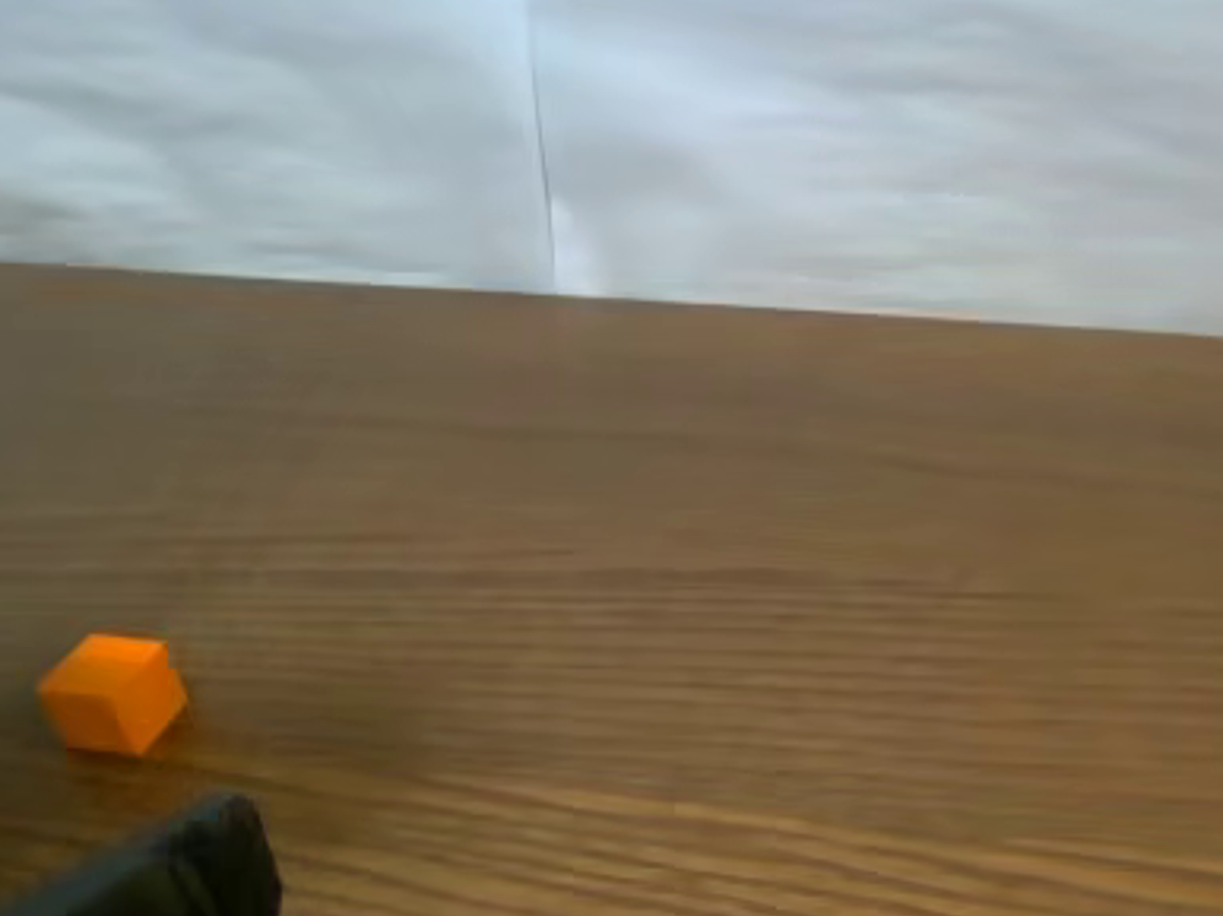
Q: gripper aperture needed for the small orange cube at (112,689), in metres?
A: 0.042 metres.
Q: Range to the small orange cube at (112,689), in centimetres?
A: 31.8 centimetres.
